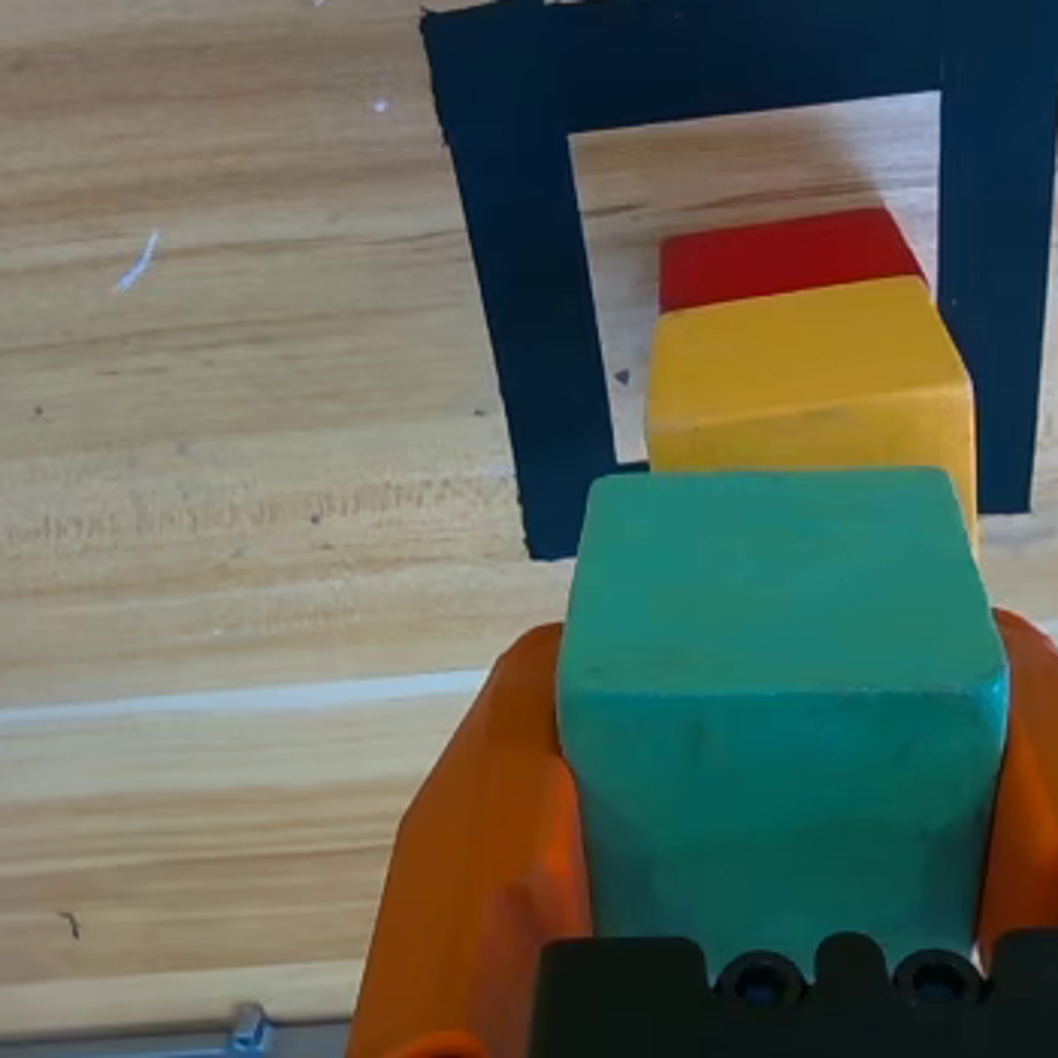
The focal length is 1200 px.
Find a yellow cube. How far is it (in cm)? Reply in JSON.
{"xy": [841, 376], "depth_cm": 14.6}
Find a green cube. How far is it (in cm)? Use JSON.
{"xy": [781, 675], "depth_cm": 10.8}
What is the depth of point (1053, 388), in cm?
22.5
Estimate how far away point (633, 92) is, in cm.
19.5
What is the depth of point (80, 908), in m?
0.302
